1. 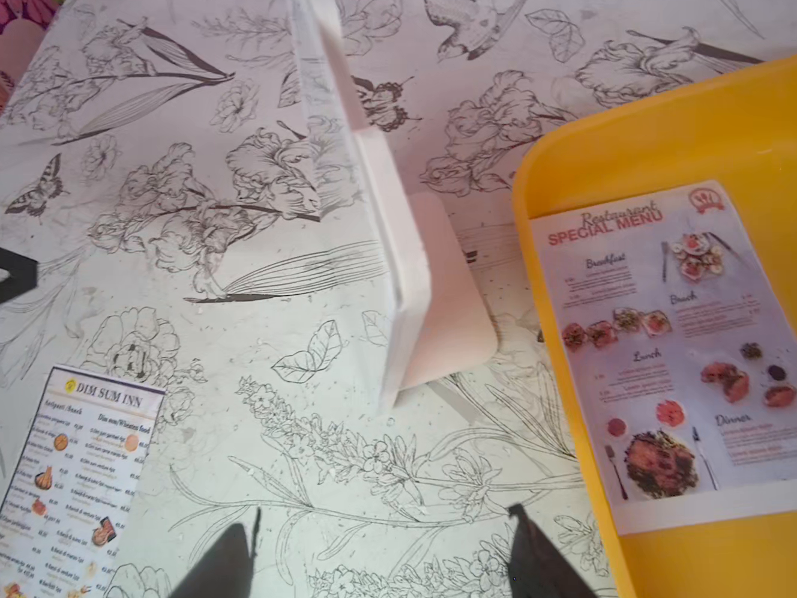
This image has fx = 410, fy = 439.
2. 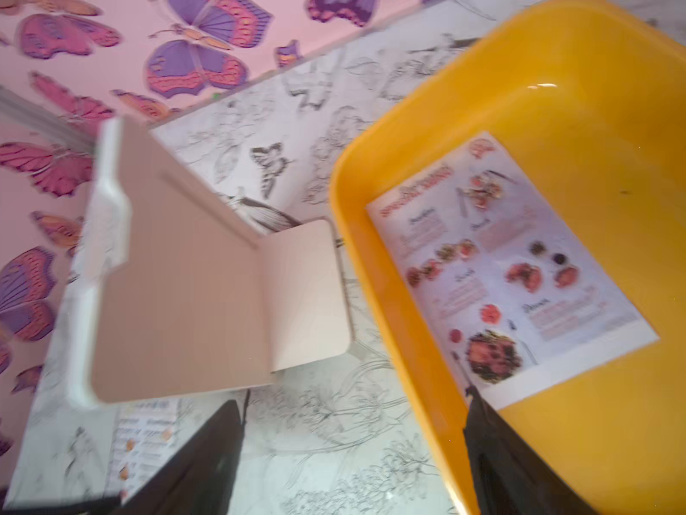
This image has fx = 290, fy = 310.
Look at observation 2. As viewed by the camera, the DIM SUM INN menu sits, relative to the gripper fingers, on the right.
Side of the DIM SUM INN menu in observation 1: left.
